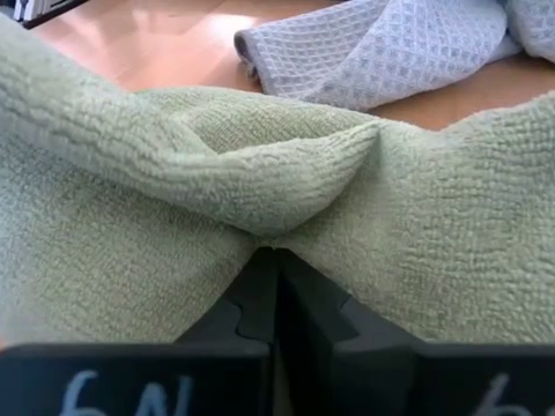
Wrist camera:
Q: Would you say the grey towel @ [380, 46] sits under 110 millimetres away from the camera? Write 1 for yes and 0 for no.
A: 0
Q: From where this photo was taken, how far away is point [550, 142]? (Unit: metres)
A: 0.084
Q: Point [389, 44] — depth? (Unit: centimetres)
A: 19.4
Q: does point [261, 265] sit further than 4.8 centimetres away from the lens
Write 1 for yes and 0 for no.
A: 1
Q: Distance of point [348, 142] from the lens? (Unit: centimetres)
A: 10.6
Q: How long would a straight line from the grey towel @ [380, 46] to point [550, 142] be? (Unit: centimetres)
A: 12.9
